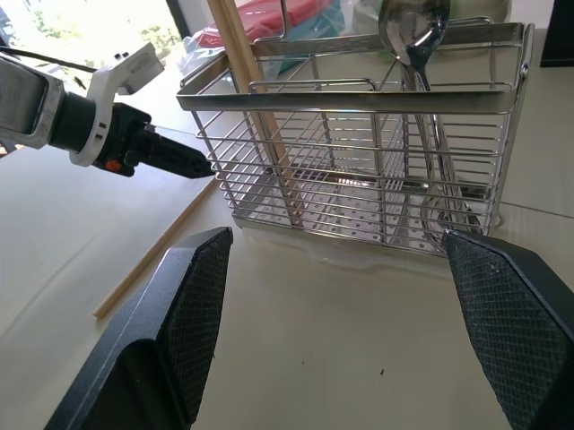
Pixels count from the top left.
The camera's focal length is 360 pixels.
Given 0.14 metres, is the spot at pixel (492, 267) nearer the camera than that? Yes
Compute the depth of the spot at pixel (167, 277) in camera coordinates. Around 0.070 metres
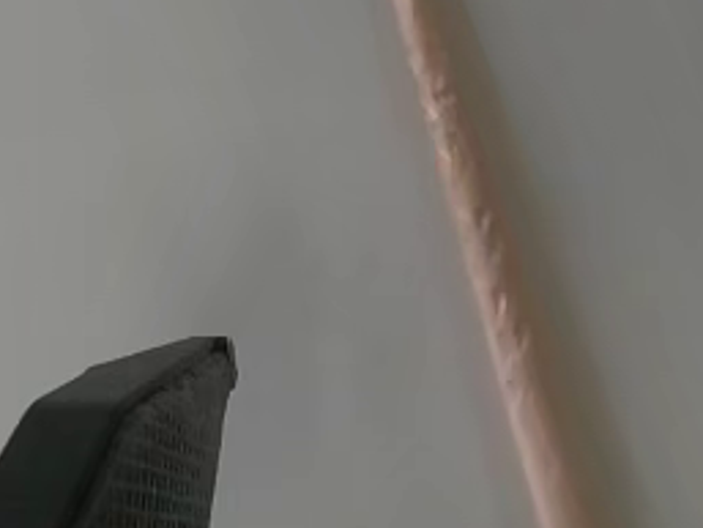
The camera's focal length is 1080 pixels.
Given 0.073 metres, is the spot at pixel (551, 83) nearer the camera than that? No
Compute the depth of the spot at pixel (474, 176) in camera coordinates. Around 0.150 metres
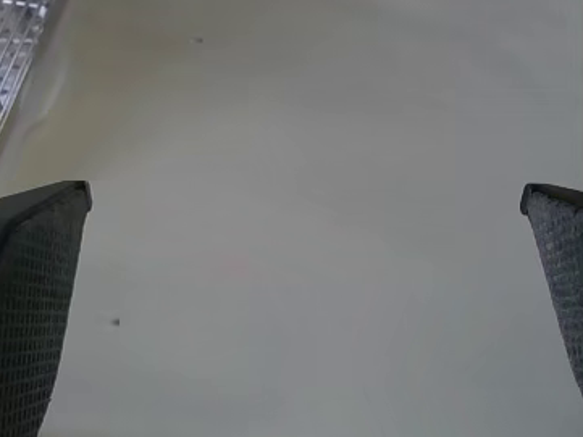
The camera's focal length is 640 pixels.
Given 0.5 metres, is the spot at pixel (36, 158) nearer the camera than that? Yes
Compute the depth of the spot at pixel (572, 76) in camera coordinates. Around 0.352 metres
